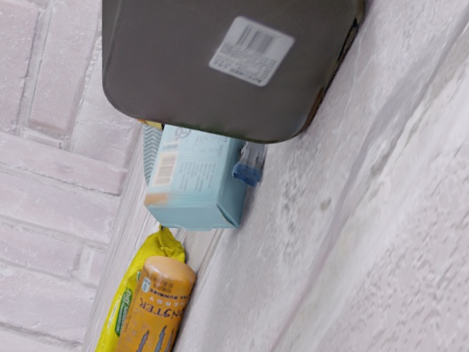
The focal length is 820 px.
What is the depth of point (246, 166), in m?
0.70
